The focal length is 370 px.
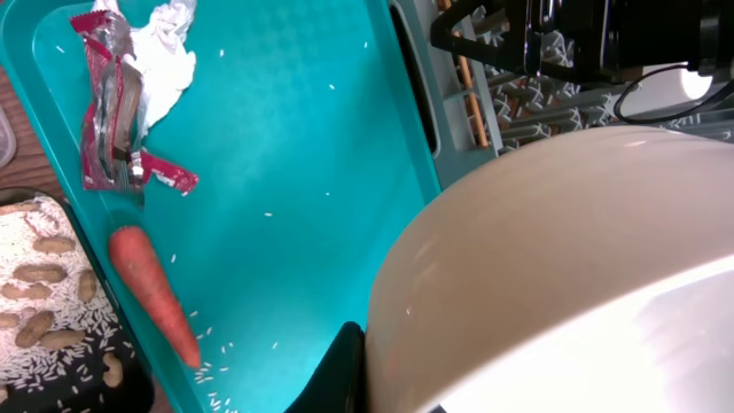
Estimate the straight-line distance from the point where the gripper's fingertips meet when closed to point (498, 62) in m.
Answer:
0.175

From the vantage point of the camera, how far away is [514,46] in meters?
0.196

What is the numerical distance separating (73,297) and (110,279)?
3.2 centimetres

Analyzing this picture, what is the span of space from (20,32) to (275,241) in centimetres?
23.2

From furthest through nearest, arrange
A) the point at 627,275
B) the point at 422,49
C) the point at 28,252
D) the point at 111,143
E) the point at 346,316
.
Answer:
the point at 346,316 > the point at 422,49 > the point at 28,252 > the point at 111,143 > the point at 627,275

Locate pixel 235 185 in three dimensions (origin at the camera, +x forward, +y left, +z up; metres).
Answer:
(0.322, 0.115, 0.019)

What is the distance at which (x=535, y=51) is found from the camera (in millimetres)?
193

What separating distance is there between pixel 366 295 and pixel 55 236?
0.260 m

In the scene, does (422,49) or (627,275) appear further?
(422,49)

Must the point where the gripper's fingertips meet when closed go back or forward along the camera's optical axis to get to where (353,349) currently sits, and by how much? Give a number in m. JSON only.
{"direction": "back", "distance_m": 0.019}

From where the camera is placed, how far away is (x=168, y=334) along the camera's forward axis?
0.295 meters

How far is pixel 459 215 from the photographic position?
7.5 cm

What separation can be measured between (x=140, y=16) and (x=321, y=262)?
9.85 inches

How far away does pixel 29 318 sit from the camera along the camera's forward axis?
0.880 ft

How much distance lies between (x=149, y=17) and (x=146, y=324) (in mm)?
230

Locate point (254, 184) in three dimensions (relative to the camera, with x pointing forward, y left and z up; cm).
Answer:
(32.8, 10.1, 2.0)

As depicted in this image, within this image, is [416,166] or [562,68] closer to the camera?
[562,68]

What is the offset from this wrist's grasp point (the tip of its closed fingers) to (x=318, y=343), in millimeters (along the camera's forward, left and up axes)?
(268, 48, -99)

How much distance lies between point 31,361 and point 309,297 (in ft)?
0.692

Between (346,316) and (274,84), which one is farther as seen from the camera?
(346,316)

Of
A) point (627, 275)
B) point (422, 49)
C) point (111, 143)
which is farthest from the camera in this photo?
point (422, 49)

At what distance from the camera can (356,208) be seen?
369 millimetres

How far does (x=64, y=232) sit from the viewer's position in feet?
0.895

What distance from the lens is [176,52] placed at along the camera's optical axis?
10.80 inches

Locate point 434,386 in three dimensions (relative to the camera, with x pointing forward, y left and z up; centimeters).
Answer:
(5.6, -1.0, -2.7)

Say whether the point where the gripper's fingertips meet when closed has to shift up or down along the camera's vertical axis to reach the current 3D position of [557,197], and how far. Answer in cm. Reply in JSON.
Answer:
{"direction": "up", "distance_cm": 3.5}

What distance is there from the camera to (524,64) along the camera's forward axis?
194 mm
